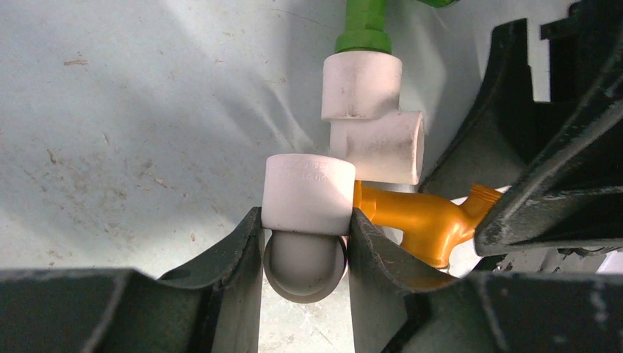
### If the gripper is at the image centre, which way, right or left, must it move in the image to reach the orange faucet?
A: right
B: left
A

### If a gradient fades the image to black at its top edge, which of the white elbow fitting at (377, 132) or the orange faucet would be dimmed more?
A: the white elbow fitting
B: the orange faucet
A

